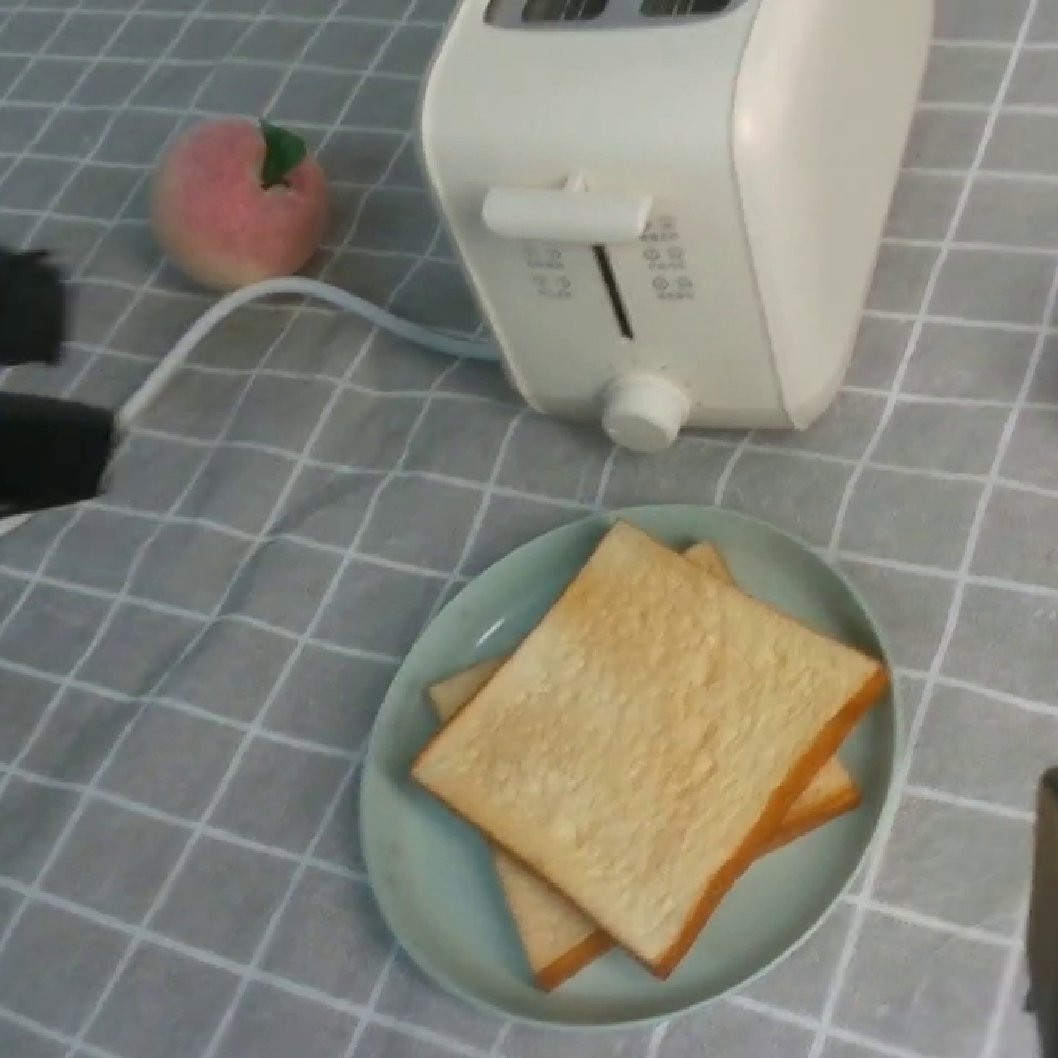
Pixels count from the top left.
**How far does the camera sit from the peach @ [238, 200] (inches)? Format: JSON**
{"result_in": 24.6}

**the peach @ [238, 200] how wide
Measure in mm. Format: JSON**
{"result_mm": 79}

